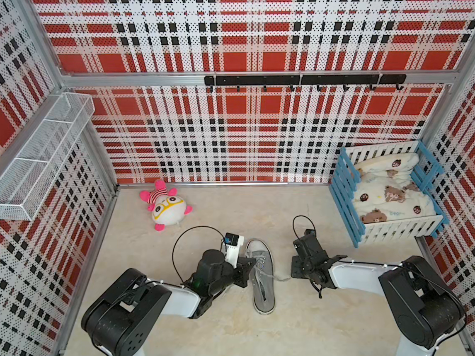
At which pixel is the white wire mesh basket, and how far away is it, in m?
(18, 196), 0.694 m
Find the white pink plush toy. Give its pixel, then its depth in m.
(167, 207), 1.065 m
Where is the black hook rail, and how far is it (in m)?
(372, 80), 0.902 m
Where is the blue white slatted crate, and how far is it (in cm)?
(382, 192), 105.8 cm
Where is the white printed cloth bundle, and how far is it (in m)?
(384, 190), 1.064 m
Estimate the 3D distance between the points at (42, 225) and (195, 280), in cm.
47.5
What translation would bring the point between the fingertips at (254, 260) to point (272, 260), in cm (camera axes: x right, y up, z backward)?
6.0, -0.9, -6.6
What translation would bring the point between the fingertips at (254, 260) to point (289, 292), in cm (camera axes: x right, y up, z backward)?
11.0, -10.3, -2.7
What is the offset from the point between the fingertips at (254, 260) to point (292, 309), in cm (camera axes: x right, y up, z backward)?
11.5, -14.4, 1.2
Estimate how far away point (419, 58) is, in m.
0.889
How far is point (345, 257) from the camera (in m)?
0.724
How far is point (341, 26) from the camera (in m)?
0.821
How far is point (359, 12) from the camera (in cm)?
79.6
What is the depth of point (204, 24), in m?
0.811
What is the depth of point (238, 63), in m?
0.898
